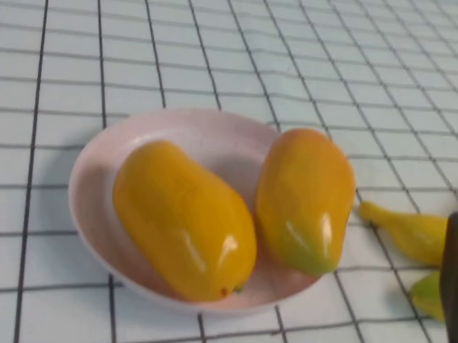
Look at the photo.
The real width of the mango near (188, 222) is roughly 6.2 cm.
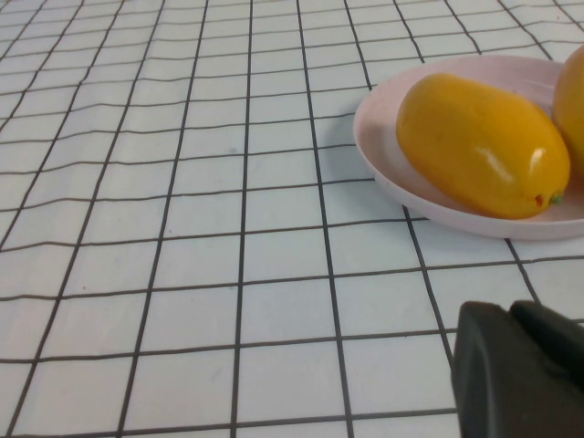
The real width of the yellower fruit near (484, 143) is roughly 6.7 cm.
